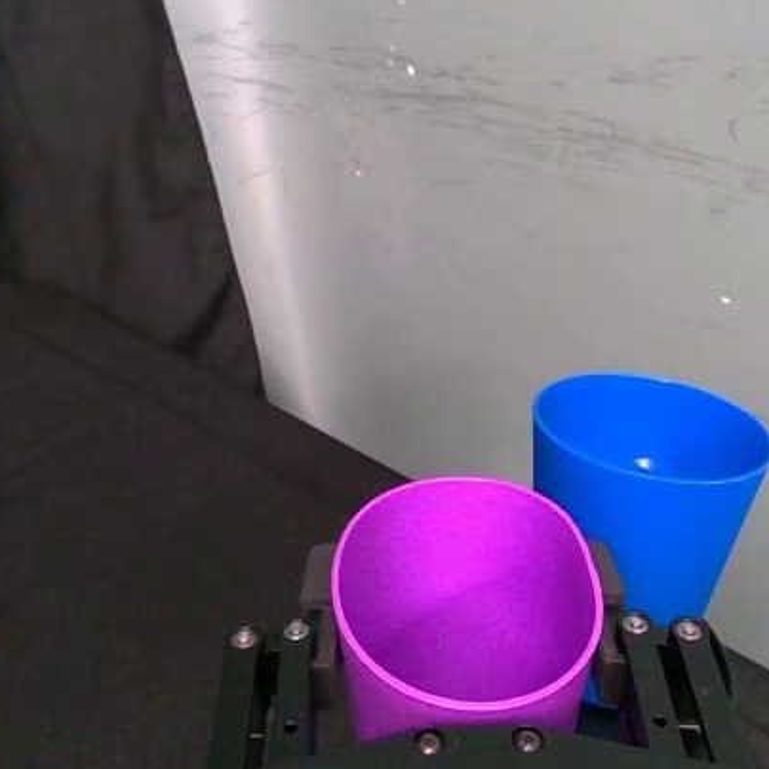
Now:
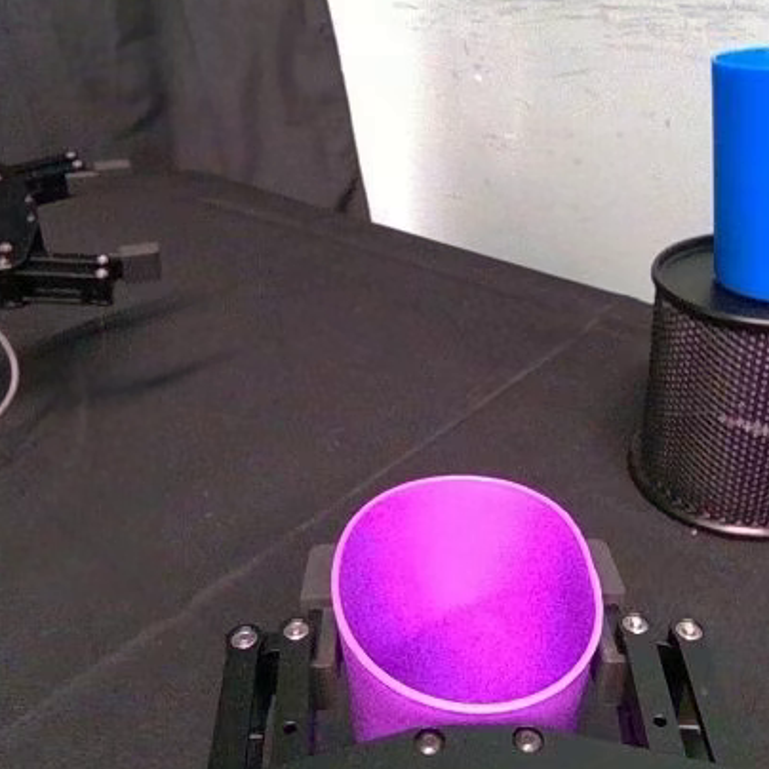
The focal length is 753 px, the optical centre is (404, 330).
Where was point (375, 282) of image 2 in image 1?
[198, 482]
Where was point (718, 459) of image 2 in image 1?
out of view
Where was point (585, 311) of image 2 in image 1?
hidden
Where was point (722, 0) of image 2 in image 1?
[601, 129]
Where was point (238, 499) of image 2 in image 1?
out of view
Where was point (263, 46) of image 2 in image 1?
[118, 138]
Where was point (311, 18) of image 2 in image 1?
[171, 106]
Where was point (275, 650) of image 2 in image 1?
on the gripper
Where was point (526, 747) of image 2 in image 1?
on the gripper
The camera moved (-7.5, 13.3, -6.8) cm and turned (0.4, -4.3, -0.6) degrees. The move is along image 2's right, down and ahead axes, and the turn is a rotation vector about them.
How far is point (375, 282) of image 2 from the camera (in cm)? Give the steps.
Match in image 1: (198, 482)
Lens distortion: small
Corrected for the turn = (198, 482) rotated by (-0.4, 4.3, 0.6) degrees = (256, 483)
Shift in y = 483 - 282 = 201 px
Pixels from centre = 483 - 330 = 153 px
Depth = (focal length * move down - pixels from centre * move ahead) / shift = (753 * 13.3 - 153 * (-6.8)) / 201 = (10014.9 - (-1040.4)) / 201 = 11055.3 / 201 = 55.0 cm
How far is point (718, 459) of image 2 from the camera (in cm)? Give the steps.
Match in image 1: out of view, so can't triangulate
Depth by eye: about 28.7 cm
